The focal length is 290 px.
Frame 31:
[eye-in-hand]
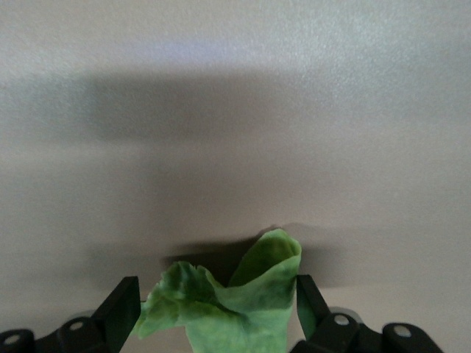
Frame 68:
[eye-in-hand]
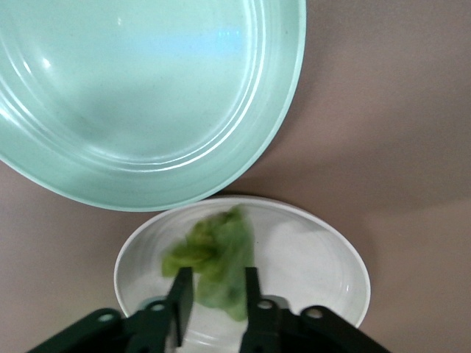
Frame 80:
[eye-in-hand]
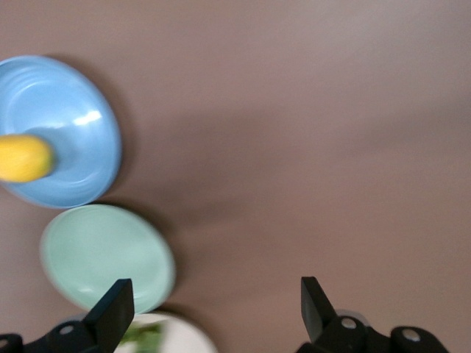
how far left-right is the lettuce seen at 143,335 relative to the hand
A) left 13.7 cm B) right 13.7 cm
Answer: A)
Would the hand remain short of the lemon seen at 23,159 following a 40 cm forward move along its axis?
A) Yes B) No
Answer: B)
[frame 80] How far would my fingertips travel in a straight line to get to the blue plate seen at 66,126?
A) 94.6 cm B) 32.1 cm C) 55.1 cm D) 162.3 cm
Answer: B)
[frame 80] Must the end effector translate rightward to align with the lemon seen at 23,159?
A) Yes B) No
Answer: B)
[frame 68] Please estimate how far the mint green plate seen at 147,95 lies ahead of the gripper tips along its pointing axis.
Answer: 1.0 cm.
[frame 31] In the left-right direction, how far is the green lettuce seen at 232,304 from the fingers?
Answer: Right 0.8 cm.
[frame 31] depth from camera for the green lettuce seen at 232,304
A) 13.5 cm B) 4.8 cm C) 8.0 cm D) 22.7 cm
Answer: A)
